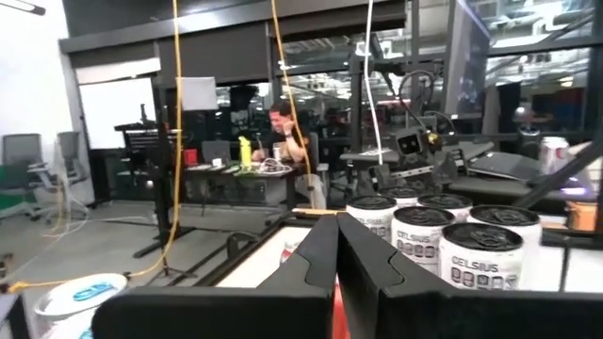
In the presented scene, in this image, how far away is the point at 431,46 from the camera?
335.2 cm

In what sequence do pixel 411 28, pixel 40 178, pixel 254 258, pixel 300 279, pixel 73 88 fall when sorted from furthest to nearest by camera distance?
pixel 73 88
pixel 40 178
pixel 411 28
pixel 254 258
pixel 300 279

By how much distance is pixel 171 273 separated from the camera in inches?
93.29

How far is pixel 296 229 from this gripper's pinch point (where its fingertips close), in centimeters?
73.7

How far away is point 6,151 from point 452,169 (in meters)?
4.772

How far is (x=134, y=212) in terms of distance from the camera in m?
3.925

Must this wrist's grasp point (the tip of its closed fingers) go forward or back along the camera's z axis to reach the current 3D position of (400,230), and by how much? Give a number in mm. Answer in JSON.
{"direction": "forward", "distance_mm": 162}

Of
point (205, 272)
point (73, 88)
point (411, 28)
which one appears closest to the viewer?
point (205, 272)

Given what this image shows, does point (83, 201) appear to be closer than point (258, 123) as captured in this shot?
No

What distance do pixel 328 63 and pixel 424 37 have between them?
1.096 m

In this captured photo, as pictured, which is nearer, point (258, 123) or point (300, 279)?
point (300, 279)

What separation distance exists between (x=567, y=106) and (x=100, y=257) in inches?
193.64

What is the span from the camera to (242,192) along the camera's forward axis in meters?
4.047

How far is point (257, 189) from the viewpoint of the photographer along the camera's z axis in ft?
13.059

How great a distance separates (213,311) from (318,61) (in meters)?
3.848

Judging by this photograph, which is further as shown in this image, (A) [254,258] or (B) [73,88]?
(B) [73,88]

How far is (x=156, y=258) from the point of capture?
263.5 centimetres

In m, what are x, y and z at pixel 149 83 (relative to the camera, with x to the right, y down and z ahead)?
(-1.983, -1.142, 3.875)

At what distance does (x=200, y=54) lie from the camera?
378.9 cm

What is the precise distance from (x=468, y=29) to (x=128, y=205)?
4391 mm

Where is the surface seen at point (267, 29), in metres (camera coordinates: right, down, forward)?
(-0.435, -1.672, 3.550)

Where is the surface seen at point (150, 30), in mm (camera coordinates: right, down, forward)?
(-1955, -1803, 3834)

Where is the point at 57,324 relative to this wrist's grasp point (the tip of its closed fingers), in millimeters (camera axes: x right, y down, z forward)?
(-156, 71, 69)

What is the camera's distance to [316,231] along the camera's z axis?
0.088 m

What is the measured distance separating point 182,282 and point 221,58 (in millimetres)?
2684

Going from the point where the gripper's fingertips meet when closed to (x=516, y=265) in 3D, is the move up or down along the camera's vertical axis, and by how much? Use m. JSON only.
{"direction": "down", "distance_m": 0.044}

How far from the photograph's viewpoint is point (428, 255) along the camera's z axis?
0.853 feet
